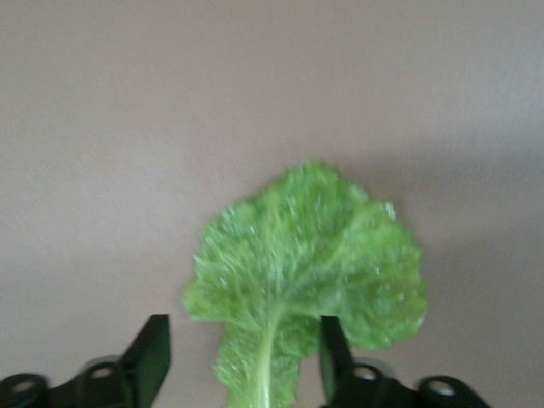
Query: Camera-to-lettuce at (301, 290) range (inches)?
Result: 8.7 in
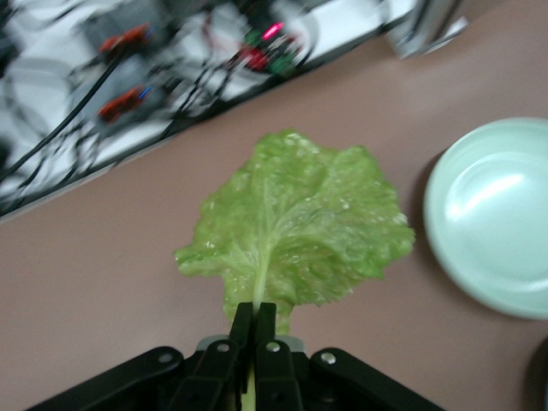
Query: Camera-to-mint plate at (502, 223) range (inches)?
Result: 13.6 in
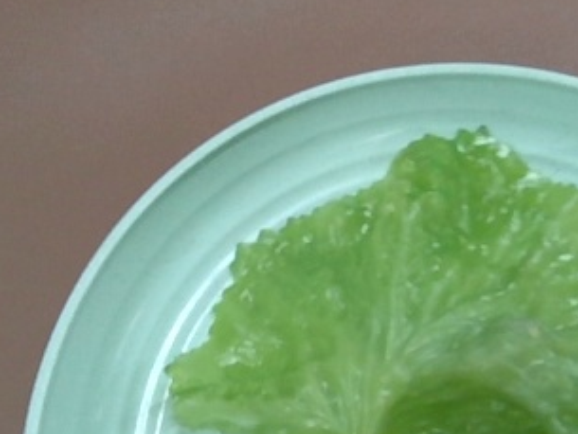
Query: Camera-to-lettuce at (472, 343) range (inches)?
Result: 6.2 in
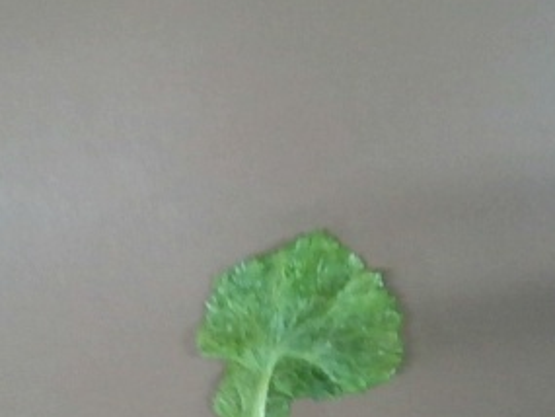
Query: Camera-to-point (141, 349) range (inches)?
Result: 19.9 in
